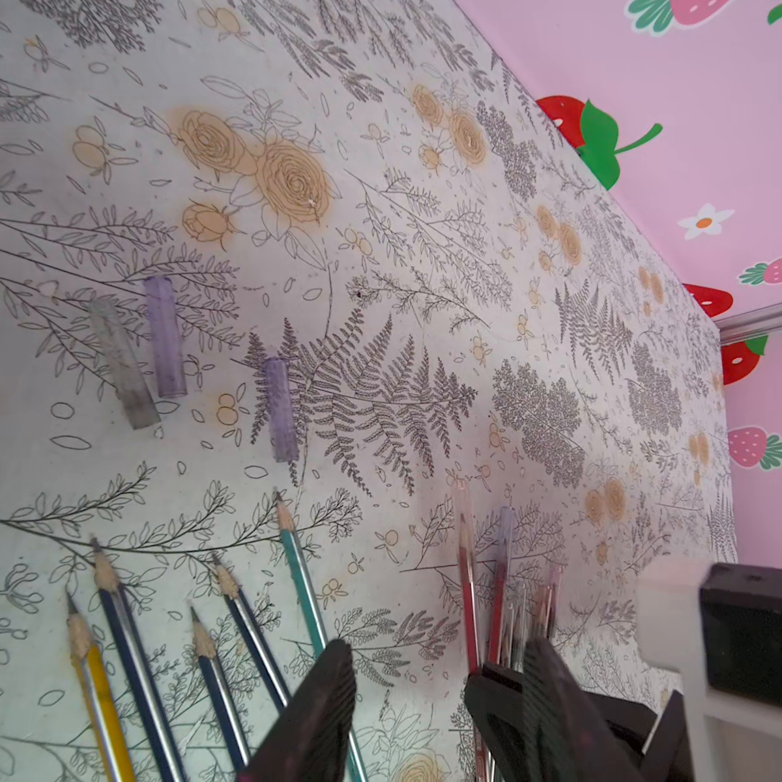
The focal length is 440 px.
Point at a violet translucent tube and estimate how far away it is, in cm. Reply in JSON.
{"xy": [161, 300], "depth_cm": 17.3}
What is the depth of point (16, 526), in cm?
14.2
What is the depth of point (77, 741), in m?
0.144
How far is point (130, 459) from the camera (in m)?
0.165
